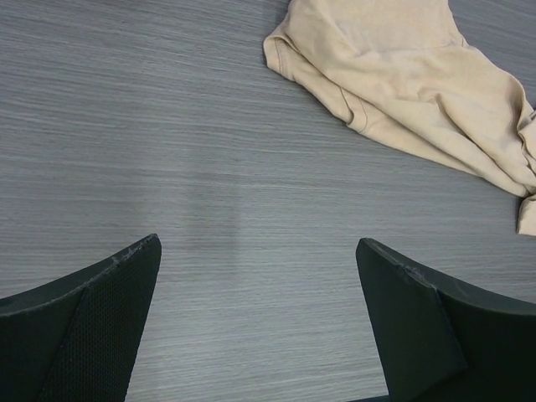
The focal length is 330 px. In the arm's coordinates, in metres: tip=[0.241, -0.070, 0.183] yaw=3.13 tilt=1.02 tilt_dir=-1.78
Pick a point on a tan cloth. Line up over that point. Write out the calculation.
Tan cloth: pixel (391, 66)
Going straight down, the gripper lands at: (208, 241)
Offset right in the image ≈ 0.180 m
Offset up in the image ≈ 0.182 m
Image right, in the arm's axes = (cos(yaw), sin(yaw)) = (cos(3.13), sin(3.13)) = (-1.000, 0.012)
Image up, in the arm's axes = (-sin(yaw), cos(yaw)) = (-0.012, -1.000)
Move = offset right × image right + offset up × image up = 0.180 × (-1.000, 0.012) + 0.182 × (-0.012, -1.000) = (-0.182, -0.180) m
Goal = tip + move = (0.241, -0.070) + (-0.182, -0.180) = (0.059, -0.250) m
Length of the move = √((-0.182)² + (-0.180)²) = 0.256 m
Lined up already (within 0.02 m)? 0.256 ≥ 0.02, so no
